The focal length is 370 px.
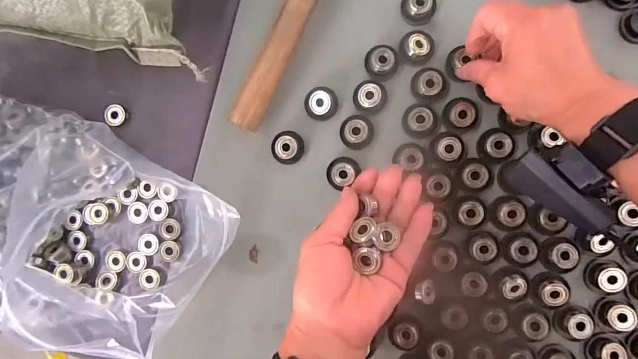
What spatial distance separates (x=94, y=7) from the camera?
304mm

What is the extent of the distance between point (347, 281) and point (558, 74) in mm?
203

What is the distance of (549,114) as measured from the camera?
10.40 inches

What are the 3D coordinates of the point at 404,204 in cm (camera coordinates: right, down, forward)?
(6.4, 1.9, 27.8)

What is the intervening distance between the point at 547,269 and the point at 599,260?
41 mm

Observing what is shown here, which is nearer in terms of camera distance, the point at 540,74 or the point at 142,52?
the point at 540,74

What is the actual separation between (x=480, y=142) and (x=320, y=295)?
0.211m

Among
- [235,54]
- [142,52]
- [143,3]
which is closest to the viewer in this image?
[143,3]

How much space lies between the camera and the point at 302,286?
251mm

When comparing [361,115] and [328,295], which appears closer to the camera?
[328,295]

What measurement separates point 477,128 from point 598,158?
115 millimetres

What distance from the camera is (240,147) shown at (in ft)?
1.211

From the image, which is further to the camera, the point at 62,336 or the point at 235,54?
the point at 235,54

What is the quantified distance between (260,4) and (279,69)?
8.0 cm

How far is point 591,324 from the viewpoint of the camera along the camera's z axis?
1.046 ft

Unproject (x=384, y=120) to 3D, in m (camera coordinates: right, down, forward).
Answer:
(0.063, -0.056, 0.358)

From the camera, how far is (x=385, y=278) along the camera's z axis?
0.875 ft

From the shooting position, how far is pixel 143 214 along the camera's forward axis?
1.223 ft

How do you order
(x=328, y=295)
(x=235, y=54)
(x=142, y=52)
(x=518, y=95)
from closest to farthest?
1. (x=328, y=295)
2. (x=518, y=95)
3. (x=142, y=52)
4. (x=235, y=54)

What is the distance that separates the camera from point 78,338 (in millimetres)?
302

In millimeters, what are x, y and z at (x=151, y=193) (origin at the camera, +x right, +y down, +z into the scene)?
(-170, 14, 373)

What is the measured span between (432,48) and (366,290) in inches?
9.11

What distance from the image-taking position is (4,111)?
36.2cm
